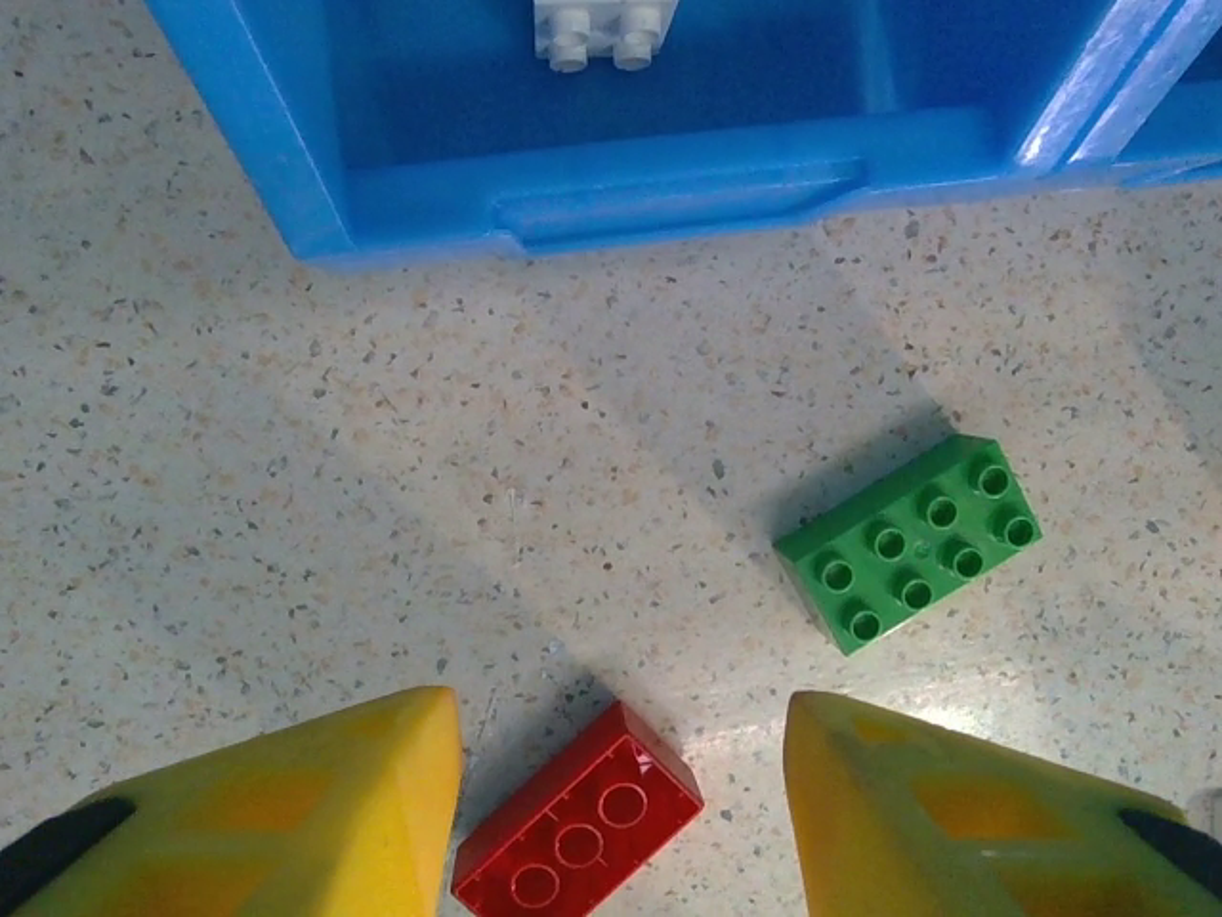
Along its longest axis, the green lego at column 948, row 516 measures six centimetres.
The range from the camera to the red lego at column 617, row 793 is twenty centimetres.
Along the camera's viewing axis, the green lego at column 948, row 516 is nineteen centimetres out.
